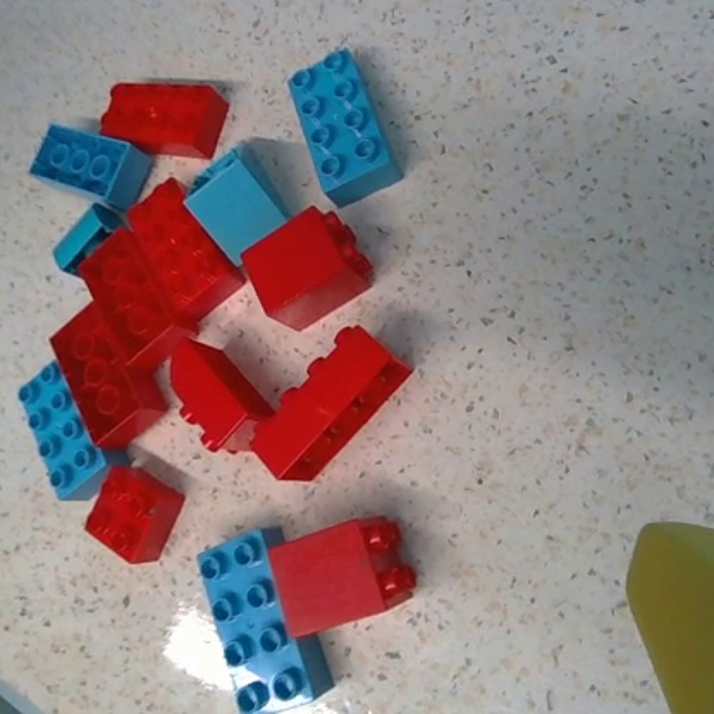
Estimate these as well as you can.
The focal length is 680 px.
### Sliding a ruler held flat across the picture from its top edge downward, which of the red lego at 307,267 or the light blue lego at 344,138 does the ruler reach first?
The light blue lego.

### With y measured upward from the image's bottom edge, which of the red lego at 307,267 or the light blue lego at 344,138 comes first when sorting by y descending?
The light blue lego.

